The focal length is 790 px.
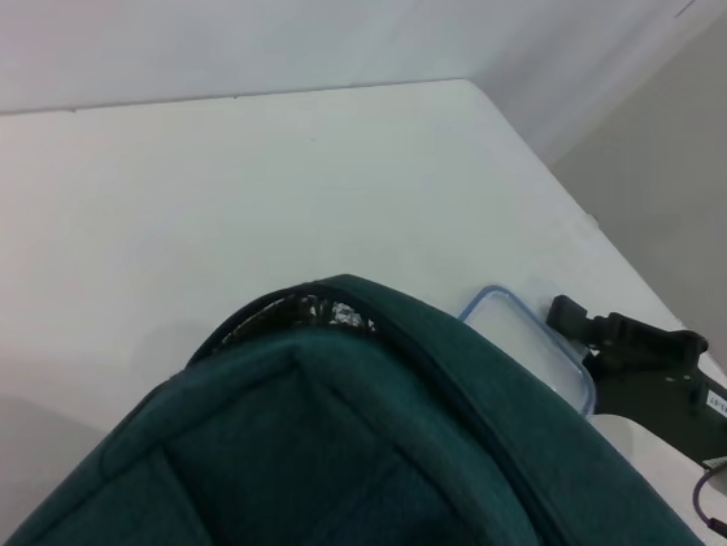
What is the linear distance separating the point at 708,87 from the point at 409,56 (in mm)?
1146

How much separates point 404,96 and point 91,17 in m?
0.382

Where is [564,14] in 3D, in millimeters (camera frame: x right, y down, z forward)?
(218, -282, 880)

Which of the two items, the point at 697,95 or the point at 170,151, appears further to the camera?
the point at 697,95

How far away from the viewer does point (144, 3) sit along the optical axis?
0.403 meters

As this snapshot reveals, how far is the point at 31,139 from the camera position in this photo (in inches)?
16.12

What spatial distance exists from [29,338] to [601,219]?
1.607 m

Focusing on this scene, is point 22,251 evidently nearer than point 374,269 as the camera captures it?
Yes

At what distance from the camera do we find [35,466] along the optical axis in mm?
310

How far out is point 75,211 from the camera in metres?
0.401

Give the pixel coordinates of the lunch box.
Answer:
[526, 336]

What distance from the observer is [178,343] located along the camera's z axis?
1.285 ft

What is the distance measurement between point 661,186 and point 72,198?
60.24 inches

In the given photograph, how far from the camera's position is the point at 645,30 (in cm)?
122.7

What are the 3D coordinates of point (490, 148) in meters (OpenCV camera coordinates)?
(0.124, -0.121, 0.780)

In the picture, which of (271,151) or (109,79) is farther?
(271,151)

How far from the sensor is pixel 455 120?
0.766 metres

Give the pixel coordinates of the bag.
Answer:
[323,484]

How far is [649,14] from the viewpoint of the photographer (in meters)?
1.149
